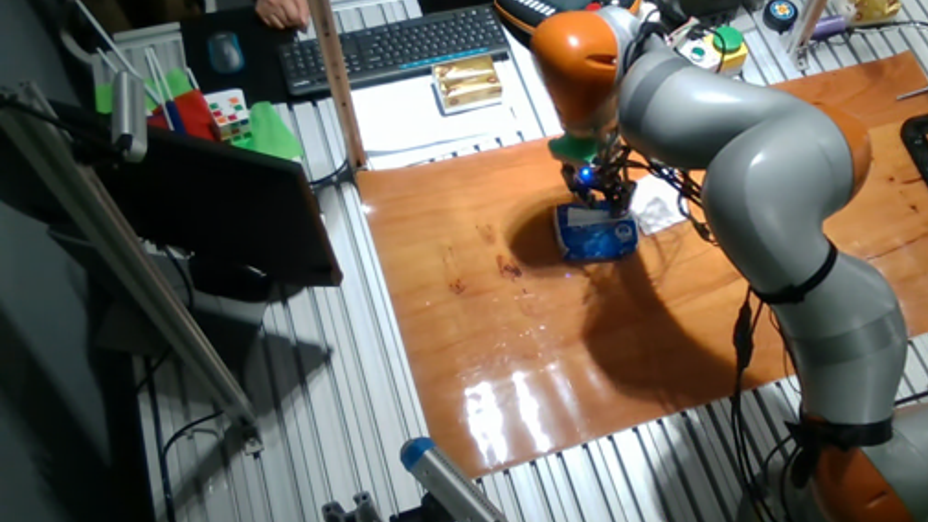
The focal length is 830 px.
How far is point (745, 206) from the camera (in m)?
0.885
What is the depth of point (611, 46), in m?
1.155
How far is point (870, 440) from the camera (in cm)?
94.0
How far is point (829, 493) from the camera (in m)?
0.961
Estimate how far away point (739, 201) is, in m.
0.886
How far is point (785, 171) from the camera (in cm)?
88.5
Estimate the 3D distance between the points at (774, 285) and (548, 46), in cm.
46.9
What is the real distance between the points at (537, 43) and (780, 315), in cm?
50.8
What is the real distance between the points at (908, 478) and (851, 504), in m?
0.070
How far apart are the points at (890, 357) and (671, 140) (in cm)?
36.1
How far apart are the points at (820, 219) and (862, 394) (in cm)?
20.3
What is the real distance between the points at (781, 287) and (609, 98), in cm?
43.3
